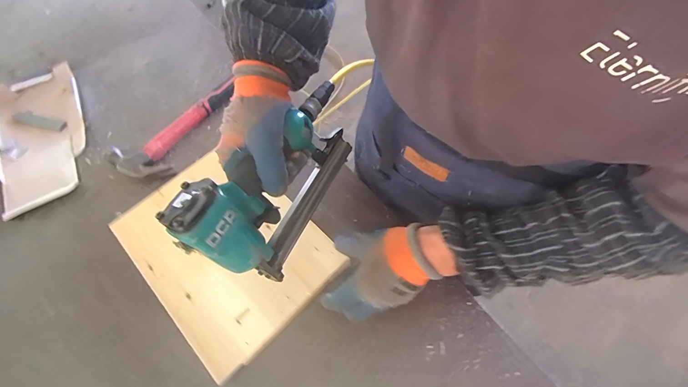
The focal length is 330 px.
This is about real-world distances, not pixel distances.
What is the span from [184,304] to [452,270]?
357 mm

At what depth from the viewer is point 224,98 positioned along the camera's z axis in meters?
0.642

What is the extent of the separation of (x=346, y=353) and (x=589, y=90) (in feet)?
1.297

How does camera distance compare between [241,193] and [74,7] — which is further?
[74,7]

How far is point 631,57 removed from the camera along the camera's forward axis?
185 millimetres

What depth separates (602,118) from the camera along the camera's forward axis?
0.735ft

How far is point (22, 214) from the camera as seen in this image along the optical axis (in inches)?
21.31

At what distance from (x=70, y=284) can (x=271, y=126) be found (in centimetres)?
41.2

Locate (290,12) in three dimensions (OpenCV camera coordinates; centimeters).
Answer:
(-5.7, -19.5, 35.0)

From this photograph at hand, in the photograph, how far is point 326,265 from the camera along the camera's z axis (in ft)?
1.549

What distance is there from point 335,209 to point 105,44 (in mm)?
701

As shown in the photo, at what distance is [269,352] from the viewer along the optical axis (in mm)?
441

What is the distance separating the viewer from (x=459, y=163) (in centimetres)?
37.0

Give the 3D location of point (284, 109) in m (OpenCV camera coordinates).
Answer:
(-0.066, -0.092, 0.360)

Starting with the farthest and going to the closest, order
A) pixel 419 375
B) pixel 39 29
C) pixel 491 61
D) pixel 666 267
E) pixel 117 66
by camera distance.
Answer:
1. pixel 39 29
2. pixel 117 66
3. pixel 419 375
4. pixel 666 267
5. pixel 491 61

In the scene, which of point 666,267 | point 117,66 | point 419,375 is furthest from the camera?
point 117,66

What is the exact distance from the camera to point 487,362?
436mm

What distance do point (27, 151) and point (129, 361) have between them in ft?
1.473

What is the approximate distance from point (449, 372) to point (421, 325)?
6.5cm

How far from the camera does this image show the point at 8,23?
0.781 m

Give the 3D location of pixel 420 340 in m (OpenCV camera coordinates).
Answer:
(0.106, 0.203, 0.450)

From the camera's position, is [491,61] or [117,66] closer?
[491,61]

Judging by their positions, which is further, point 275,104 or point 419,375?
point 419,375
